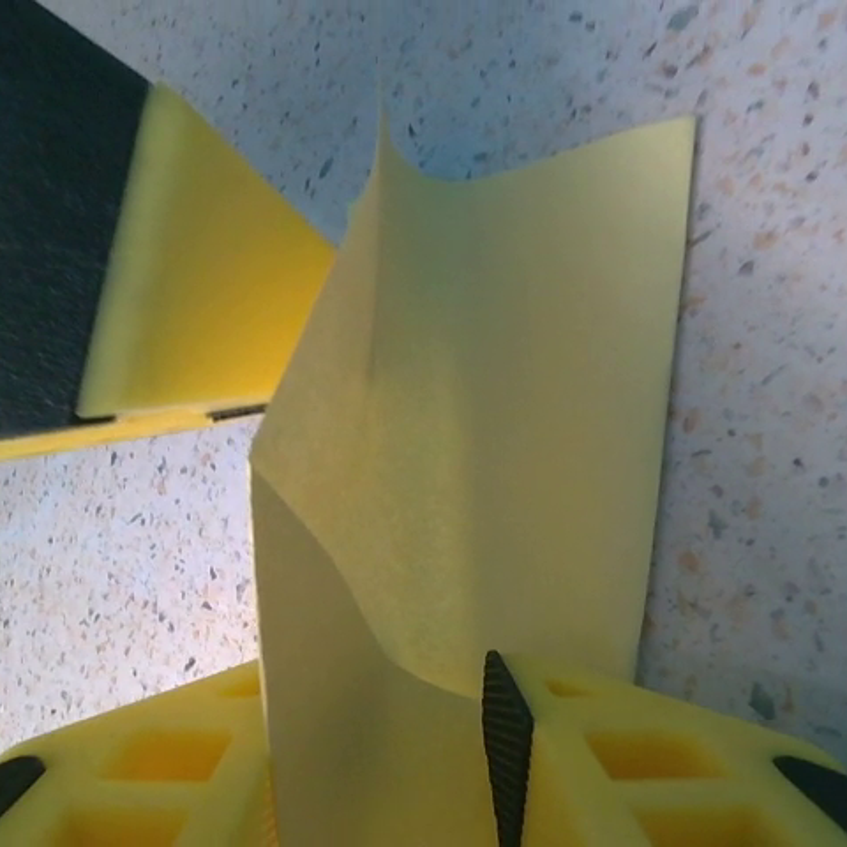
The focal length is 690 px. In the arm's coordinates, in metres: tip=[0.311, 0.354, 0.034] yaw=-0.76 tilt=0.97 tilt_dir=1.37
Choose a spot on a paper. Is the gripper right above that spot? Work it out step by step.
Paper: pixel (496, 404)
Where the gripper would land: (402, 687)
Offset right in the picture: about 0.003 m
Offset up in the picture: about 0.046 m
Picture right, in the arm's axes = (cos(yaw), sin(yaw)) = (cos(-0.76), sin(-0.76)) = (0.725, -0.689)
Picture up, in the arm's axes = (-sin(yaw), cos(yaw)) = (0.689, 0.725)
Move = offset right * picture right + offset up * picture up = 0.003 * (0.725, -0.689) + 0.046 * (0.689, 0.725) = (0.034, 0.031) m
Target = tip + move = (0.311, 0.354) + (0.034, 0.031) = (0.345, 0.385) m
Length of the move = sqrt(0.034^2 + 0.031^2) = 0.046 m
Lined up (within 0.02 m)? 0.046 >= 0.02, so no
